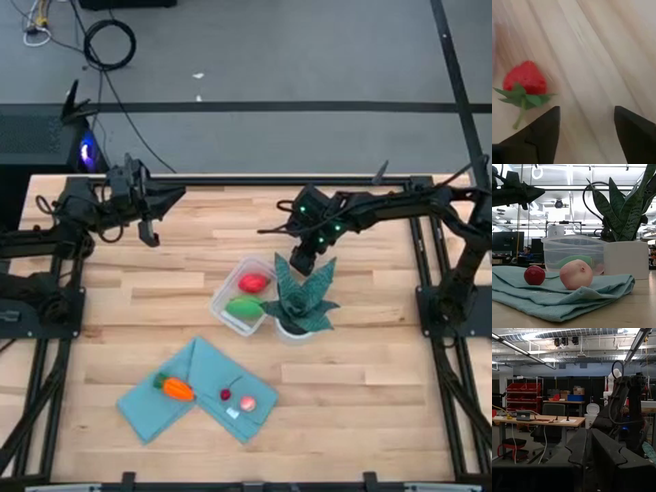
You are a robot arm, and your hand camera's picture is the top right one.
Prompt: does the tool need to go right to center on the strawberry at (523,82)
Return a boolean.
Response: False

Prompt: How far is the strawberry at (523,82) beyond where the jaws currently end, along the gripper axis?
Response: 6 millimetres along the approach axis.

